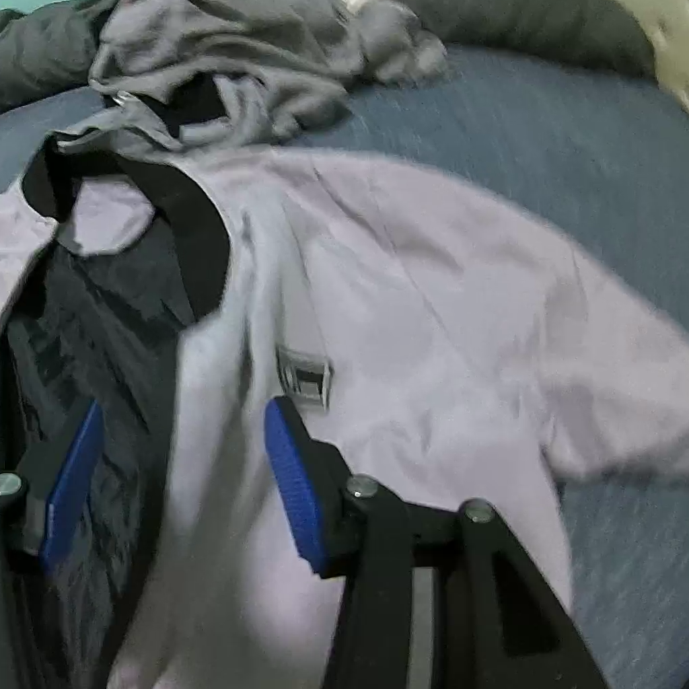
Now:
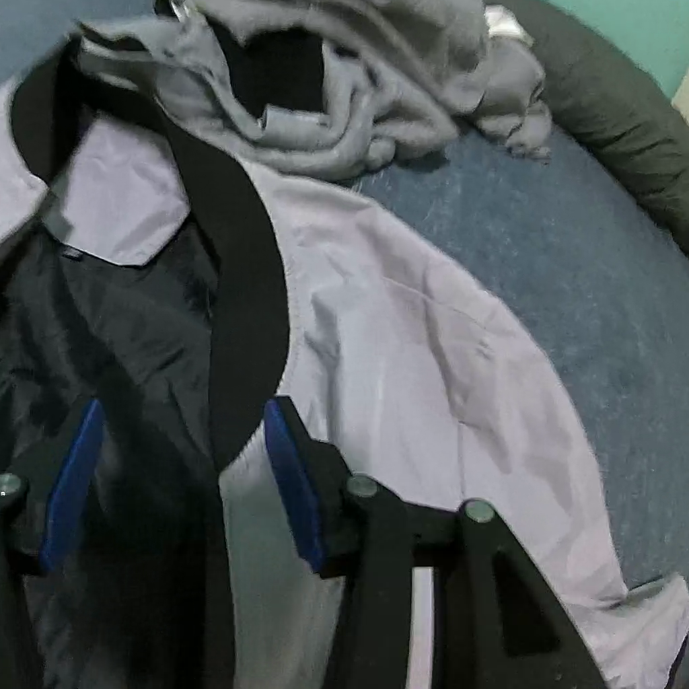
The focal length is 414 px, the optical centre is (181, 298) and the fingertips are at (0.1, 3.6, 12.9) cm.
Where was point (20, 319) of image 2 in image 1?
[55, 294]
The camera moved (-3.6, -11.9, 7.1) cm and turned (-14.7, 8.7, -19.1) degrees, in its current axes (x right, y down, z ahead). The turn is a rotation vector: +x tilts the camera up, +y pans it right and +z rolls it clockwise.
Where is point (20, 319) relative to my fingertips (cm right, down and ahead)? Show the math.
In image 1: (55, 294)
Lens distortion: small
Corrected for the turn = (55, 294) rotated by (14.7, -8.7, 19.1) degrees = (3, 125)
Disparity in y = 125 − 319 = -194 px
Pixels from centre = 125 − 298 = -173 px
Depth = (focal length × move down − pixels from centre × move ahead) / disparity = (414 × (-11.9) − (-173) × 7.1) / (-194) = (-4926.6 − (-1228.3)) / (-194) = -3698.3 / (-194) = 19.1 cm
Right of the camera ≈ -7.9 cm
Down from the camera ≈ 1.0 cm
From the fingertips = (right, down, depth) − fingertips = (-7.9, 1.0, 19.1) − (0.1, 3.6, 12.9) = (-8.0, -2.6, 6.2) cm
Between the fingers? no
